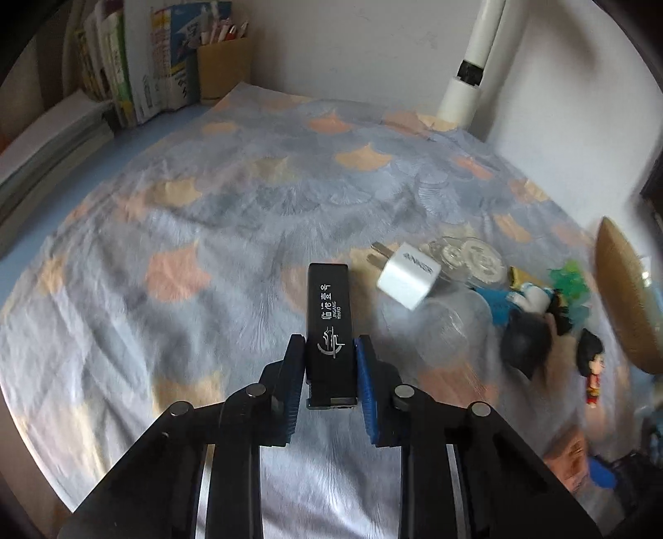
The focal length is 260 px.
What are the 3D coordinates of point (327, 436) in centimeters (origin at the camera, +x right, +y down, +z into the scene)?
(0.0, 7.6, 10.5)

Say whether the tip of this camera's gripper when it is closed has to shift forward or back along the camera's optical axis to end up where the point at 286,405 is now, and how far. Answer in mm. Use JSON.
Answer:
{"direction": "back", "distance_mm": 58}

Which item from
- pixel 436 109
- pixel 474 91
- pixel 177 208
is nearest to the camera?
pixel 177 208

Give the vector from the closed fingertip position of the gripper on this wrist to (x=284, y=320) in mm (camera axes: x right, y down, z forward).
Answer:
(-24, -11, 6)

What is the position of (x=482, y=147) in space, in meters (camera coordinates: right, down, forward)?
(0.201, -0.169, 0.258)

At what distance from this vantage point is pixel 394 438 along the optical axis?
0.201 ft

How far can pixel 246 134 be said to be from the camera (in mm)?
259

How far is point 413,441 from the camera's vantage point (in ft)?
0.178

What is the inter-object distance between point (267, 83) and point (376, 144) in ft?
0.958

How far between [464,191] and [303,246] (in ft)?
0.605

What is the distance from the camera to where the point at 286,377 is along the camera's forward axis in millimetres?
84

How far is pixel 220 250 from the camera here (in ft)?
0.516

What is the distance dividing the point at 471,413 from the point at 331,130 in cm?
31.2

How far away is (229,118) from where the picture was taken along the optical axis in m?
0.286

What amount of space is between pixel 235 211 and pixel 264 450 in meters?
0.160

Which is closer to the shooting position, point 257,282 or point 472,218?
point 257,282

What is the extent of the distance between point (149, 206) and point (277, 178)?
118 mm

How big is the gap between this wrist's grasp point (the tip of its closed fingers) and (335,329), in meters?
0.015

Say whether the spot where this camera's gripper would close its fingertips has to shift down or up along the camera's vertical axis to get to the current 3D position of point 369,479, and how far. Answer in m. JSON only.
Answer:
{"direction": "down", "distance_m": 0.063}

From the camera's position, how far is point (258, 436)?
0.062 m

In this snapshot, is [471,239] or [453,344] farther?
[471,239]

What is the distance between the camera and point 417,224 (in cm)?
19.9

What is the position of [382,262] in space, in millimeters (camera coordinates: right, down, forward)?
(36, -10, 170)

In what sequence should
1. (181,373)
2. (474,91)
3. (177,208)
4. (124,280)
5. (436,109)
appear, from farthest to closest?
(436,109) > (474,91) > (177,208) > (124,280) > (181,373)

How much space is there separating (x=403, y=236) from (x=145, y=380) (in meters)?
0.197

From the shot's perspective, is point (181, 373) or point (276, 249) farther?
point (276, 249)

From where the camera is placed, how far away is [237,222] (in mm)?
173
